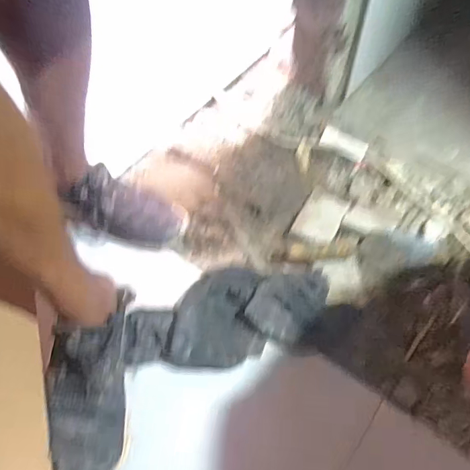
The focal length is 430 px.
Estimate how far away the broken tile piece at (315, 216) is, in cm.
79.8
